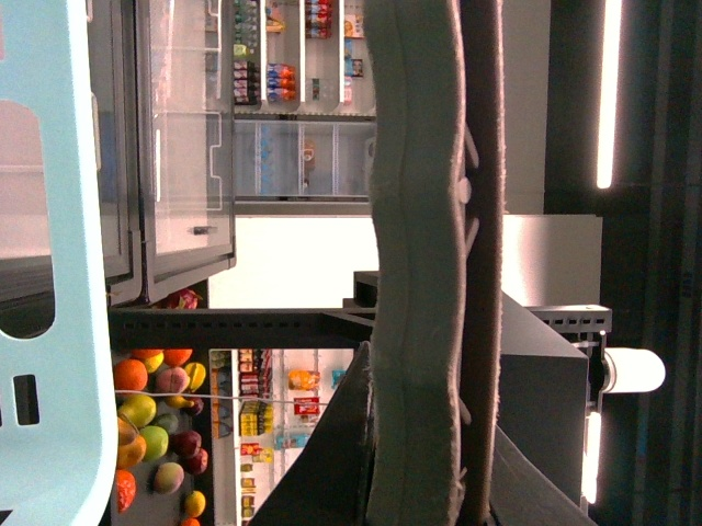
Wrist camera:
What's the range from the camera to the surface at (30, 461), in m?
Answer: 0.204 m
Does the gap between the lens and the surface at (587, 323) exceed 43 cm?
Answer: Yes
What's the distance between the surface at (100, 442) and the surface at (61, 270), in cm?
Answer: 8.5 cm
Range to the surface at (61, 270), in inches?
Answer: 7.7 in
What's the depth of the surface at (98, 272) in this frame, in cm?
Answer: 20.2 cm
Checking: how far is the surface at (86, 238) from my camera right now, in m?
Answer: 0.194 m
